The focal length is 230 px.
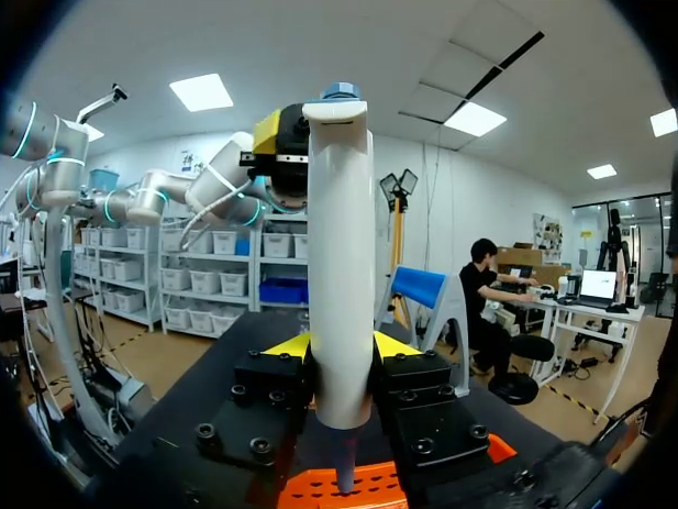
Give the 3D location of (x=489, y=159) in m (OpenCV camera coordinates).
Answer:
(2.471, -1.544, 2.996)

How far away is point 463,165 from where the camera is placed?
9.641 ft

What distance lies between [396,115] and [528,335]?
99.26 inches

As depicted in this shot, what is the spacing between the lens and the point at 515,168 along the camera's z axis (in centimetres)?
304.2

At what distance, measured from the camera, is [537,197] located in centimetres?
313.9

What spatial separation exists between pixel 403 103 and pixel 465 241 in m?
2.017

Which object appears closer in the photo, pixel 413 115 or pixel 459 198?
pixel 413 115

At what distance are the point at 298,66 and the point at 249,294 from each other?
2181 millimetres

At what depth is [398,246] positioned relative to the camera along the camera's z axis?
2.241 m

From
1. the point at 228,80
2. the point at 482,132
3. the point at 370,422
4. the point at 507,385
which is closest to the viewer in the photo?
the point at 370,422

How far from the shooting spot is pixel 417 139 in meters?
2.792

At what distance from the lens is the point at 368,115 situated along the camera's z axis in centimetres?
235.8

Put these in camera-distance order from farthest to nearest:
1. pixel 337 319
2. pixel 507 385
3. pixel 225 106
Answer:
pixel 225 106 > pixel 507 385 > pixel 337 319

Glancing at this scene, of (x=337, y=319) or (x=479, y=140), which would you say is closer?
(x=337, y=319)

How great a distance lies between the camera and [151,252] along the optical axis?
6.753 feet

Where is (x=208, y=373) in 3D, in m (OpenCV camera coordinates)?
(-0.316, 0.287, 0.441)

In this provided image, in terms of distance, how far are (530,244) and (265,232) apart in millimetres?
4126

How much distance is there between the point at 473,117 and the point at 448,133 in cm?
53.2

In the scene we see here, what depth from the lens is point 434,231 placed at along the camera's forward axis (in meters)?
2.876

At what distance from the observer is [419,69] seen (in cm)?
144.0

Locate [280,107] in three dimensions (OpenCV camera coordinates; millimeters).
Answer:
(-671, -1663, 2191)

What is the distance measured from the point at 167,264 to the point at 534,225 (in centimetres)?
588.1

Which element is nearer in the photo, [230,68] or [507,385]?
[507,385]
